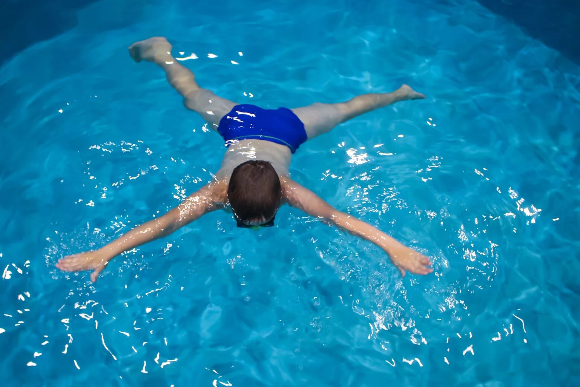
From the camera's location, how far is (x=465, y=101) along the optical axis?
4.64 metres

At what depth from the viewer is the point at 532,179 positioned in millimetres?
4183

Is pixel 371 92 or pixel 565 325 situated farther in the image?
pixel 371 92

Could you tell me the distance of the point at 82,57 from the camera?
484 cm

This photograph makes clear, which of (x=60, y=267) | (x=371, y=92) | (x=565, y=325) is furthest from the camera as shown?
(x=371, y=92)

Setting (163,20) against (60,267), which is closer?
(60,267)

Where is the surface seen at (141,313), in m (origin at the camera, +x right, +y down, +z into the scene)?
(-1.00, 0.82, 3.39)

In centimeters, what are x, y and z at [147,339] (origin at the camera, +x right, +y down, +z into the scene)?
(-95, 97, 332)

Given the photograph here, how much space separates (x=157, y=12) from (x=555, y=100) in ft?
12.9

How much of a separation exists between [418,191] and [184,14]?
303 centimetres

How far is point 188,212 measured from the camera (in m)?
3.22

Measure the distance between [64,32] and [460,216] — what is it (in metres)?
4.13

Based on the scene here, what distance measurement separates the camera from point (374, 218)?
375 cm

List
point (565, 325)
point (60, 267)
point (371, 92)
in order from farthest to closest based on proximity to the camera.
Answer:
point (371, 92) > point (565, 325) > point (60, 267)

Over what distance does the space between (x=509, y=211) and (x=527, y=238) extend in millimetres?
236

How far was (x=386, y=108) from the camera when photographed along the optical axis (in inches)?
178

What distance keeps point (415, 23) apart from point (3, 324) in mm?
4525

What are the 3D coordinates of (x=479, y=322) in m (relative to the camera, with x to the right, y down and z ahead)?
(1.28, 0.87, 3.44)

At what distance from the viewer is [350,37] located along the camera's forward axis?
5076 millimetres

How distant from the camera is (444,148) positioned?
430cm

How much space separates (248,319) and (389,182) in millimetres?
1519

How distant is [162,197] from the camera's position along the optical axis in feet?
12.7

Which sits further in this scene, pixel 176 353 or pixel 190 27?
pixel 190 27
